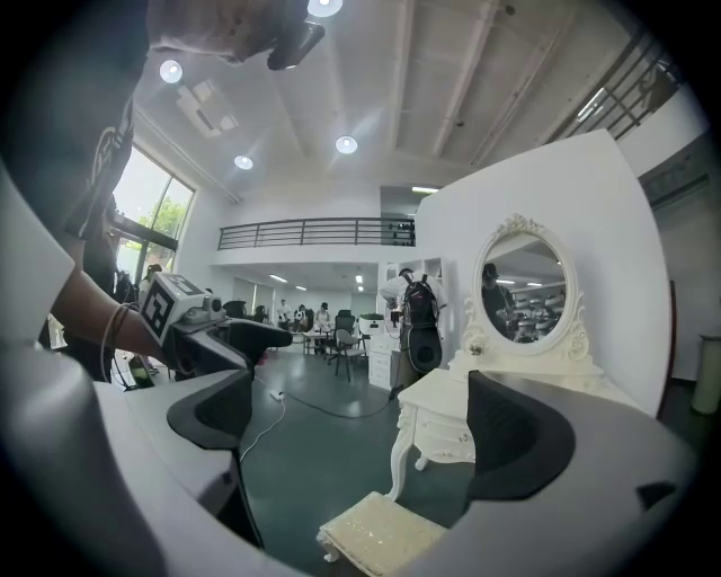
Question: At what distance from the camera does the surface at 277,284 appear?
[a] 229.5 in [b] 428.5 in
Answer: a

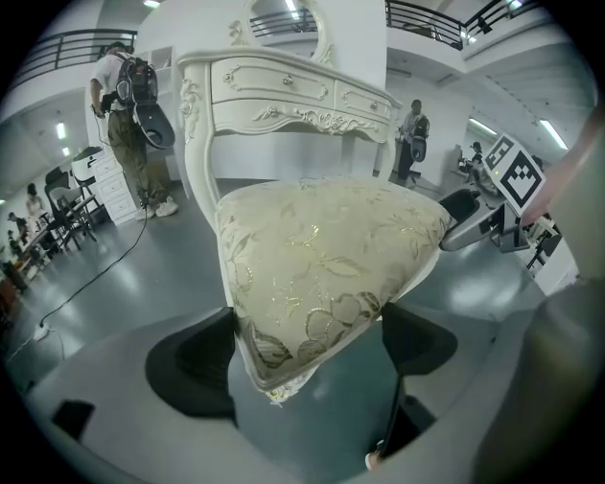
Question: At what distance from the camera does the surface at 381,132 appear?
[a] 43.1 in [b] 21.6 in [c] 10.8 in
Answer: b

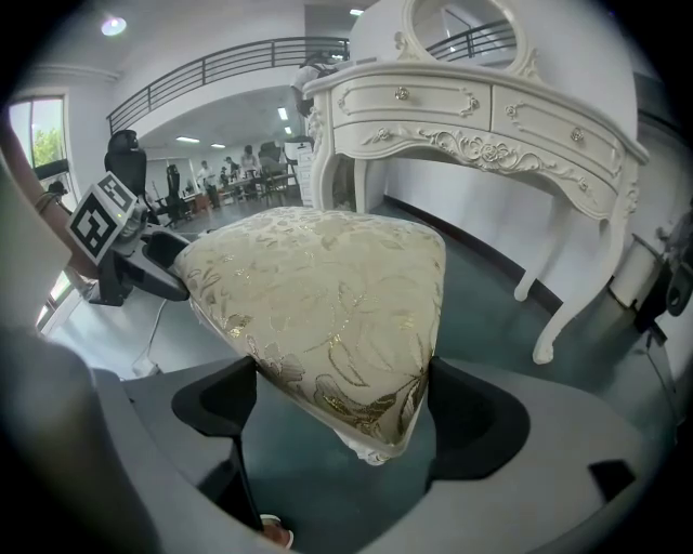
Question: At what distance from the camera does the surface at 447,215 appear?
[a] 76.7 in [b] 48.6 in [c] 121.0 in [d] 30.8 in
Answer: b

